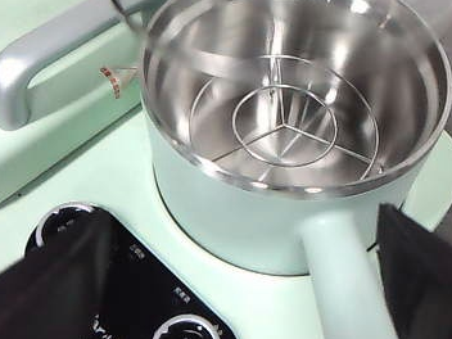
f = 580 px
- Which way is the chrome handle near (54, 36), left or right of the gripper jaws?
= left
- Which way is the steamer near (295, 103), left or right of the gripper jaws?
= right
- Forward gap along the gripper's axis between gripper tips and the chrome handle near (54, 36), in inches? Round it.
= 8
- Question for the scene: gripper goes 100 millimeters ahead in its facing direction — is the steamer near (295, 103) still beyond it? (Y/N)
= Y
